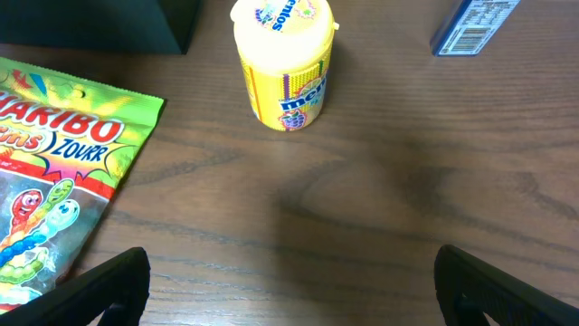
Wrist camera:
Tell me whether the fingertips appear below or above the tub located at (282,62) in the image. below
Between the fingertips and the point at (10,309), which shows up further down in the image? the point at (10,309)
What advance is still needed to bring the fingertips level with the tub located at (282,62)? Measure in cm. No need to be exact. 9 cm
